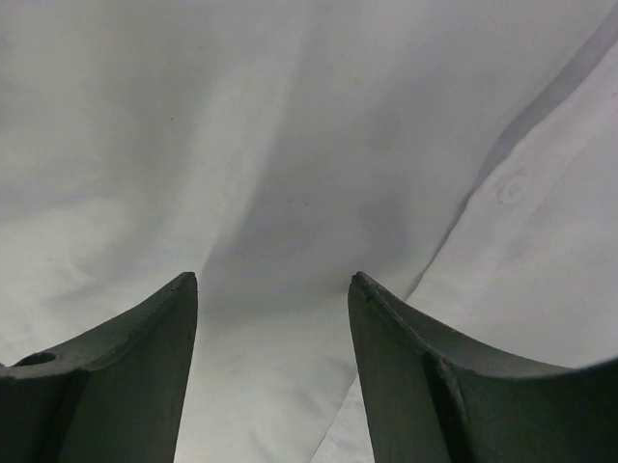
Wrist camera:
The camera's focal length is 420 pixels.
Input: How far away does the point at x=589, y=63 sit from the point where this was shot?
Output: 14.3 centimeters
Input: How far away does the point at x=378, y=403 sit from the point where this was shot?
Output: 10.8 centimeters
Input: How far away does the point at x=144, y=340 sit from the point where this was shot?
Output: 8.6 centimeters
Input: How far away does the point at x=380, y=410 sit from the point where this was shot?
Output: 10.5 centimeters
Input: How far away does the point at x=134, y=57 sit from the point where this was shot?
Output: 14.1 centimeters
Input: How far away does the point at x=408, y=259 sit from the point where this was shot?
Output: 16.7 centimeters
